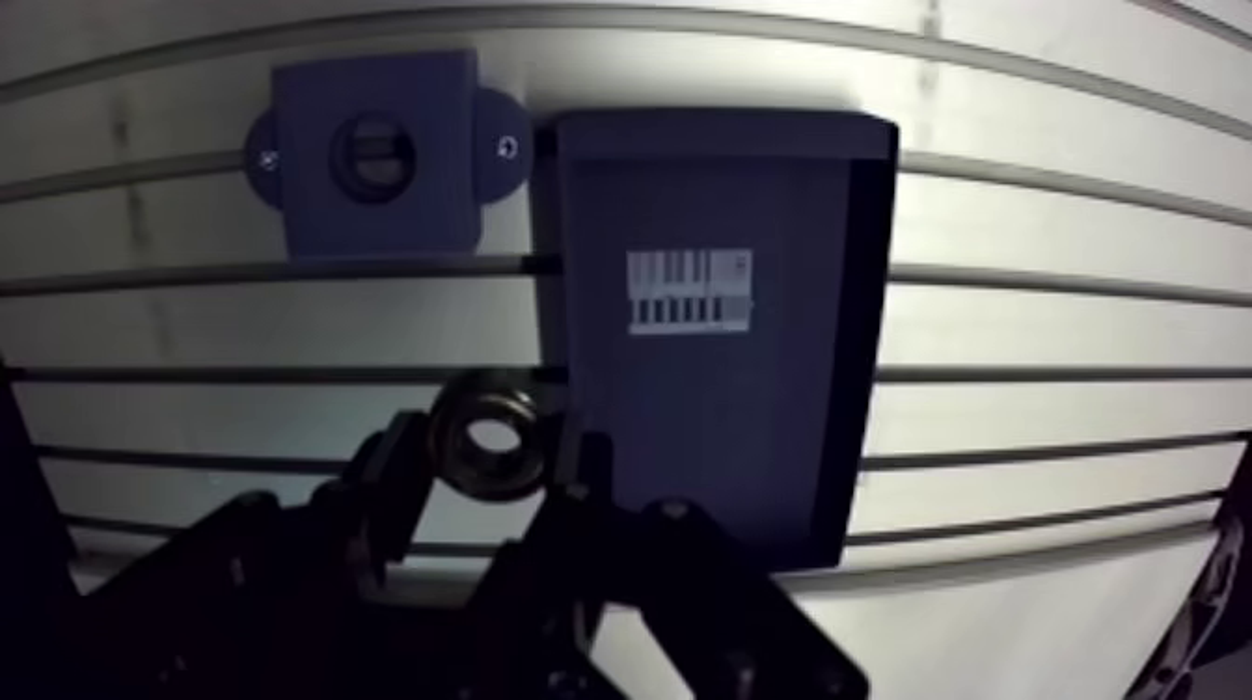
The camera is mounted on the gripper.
Operator: How wide does the hand have to open to take the white barcode label near 688,285? Reply in plain English.
Robot: 3.5 centimetres wide.
Operator: Sanity check: how long is the white barcode label near 688,285 really? Reply in plain English.
Robot: 5.1 centimetres, roughly.
Operator: What's the range from the camera to the white barcode label near 688,285? Reply in plain English.
Robot: It's 28.7 centimetres away.
